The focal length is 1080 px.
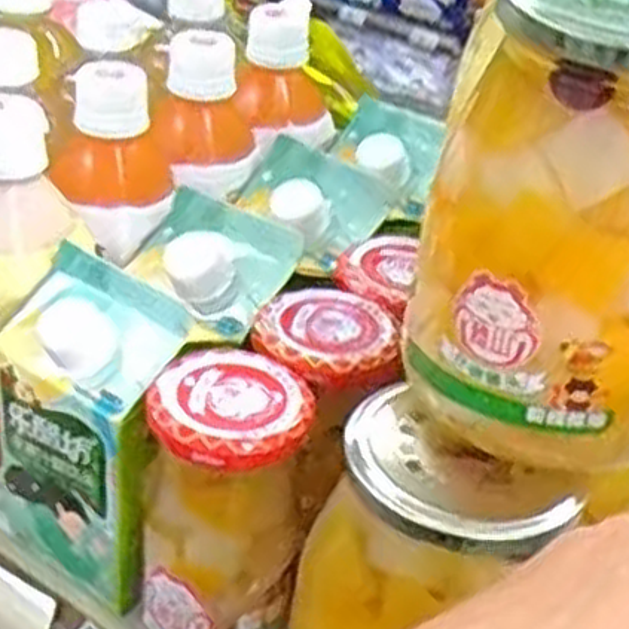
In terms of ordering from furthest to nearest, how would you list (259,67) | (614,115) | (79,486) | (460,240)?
(259,67) → (79,486) → (460,240) → (614,115)

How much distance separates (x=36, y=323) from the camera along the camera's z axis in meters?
0.402

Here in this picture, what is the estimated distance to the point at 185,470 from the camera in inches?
14.90

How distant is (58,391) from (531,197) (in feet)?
0.641

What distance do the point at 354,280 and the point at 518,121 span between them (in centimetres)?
16.7

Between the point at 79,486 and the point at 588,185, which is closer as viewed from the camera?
the point at 588,185

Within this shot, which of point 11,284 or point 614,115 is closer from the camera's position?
point 614,115

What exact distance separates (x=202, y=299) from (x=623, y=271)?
0.647 feet

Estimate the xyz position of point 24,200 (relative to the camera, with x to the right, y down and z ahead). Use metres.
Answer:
(-0.116, -0.046, 0.431)

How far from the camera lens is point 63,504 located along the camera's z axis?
0.431 metres

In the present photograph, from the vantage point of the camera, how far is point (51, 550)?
452 millimetres

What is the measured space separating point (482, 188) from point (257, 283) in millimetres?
161

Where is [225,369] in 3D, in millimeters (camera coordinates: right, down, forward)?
(-33, 20, 392)

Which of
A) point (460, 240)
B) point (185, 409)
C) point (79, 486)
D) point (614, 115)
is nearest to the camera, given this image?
point (614, 115)

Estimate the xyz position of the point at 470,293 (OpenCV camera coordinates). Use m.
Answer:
(0.045, -0.006, 0.318)

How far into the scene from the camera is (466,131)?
0.325 m

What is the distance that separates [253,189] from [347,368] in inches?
6.03

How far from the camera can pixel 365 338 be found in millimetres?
421

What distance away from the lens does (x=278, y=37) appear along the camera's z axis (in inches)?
21.76

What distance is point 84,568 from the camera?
1.455 feet

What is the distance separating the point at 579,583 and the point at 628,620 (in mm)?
14

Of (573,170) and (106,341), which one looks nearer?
(573,170)

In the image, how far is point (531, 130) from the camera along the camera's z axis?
30.6cm
